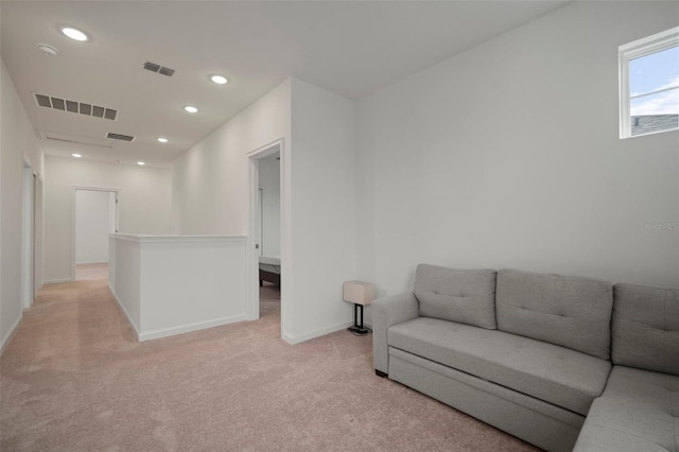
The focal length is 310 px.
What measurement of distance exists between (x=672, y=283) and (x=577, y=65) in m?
1.56

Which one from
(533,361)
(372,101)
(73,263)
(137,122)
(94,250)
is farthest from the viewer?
(94,250)

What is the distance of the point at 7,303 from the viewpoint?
3.33 m

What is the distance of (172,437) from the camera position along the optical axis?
1.80 m

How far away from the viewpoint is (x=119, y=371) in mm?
2621

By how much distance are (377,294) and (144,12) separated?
333cm

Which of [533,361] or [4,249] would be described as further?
[4,249]

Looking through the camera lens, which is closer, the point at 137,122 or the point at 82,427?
the point at 82,427

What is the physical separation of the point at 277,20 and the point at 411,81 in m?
1.52

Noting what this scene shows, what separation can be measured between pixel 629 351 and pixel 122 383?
3.45m

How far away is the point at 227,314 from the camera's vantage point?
3965mm

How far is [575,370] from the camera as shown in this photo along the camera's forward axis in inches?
65.4

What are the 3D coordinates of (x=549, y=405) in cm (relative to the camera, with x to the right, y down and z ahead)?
(110, 94, 161)

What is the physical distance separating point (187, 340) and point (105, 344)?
0.80 metres

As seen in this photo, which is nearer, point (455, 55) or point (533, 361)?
point (533, 361)

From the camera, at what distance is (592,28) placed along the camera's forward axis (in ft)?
7.00

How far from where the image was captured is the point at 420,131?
320cm

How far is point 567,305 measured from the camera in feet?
6.50

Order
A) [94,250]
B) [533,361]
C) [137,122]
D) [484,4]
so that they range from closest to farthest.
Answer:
[533,361]
[484,4]
[137,122]
[94,250]

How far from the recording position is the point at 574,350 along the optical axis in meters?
1.93

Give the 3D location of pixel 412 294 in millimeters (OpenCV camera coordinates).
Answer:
(651, 613, 2764)

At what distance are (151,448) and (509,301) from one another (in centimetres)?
245

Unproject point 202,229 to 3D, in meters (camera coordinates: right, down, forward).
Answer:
(-2.51, 0.07, 5.64)
